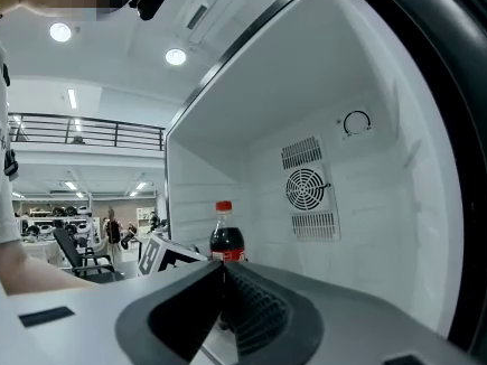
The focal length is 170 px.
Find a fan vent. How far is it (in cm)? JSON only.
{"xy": [306, 190], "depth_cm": 31.9}
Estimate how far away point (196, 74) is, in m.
4.07
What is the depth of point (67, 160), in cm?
291.5
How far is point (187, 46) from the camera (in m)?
3.19
